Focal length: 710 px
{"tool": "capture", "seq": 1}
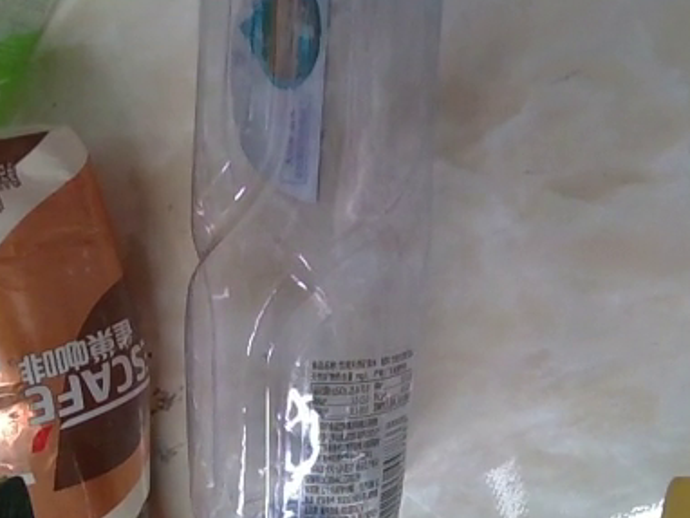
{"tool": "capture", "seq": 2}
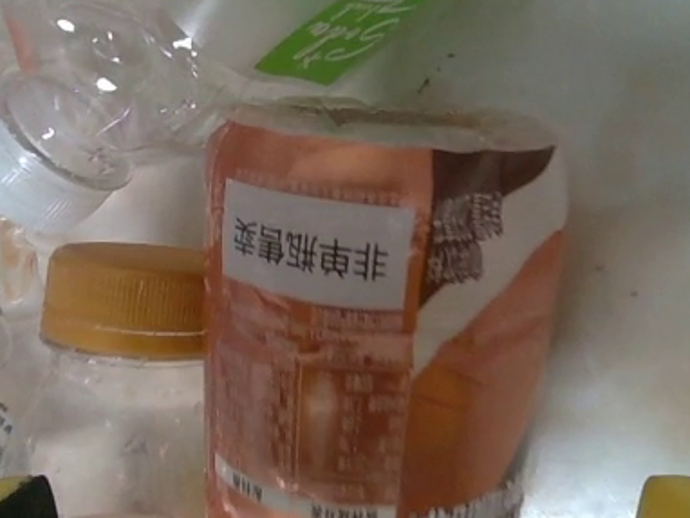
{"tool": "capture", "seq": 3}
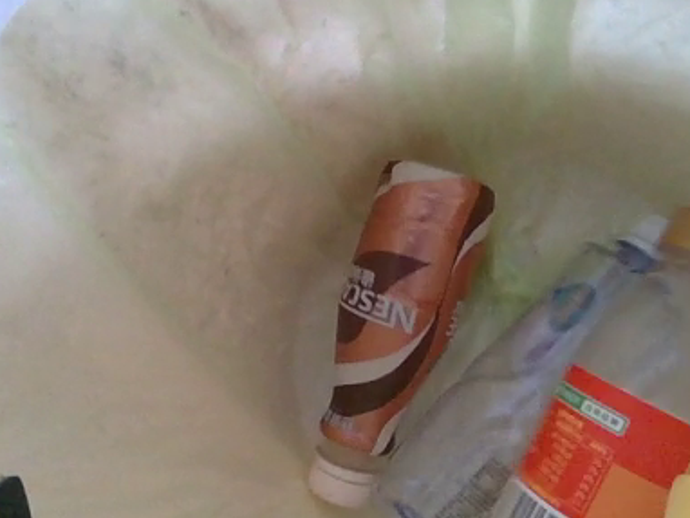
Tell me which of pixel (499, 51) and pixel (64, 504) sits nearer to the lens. Pixel (64, 504)
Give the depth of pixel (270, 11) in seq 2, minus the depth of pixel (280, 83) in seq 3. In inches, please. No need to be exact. -5 in
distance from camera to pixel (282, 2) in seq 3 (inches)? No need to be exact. ~8 in
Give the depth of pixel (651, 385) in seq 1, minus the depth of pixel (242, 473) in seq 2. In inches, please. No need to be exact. 3 in
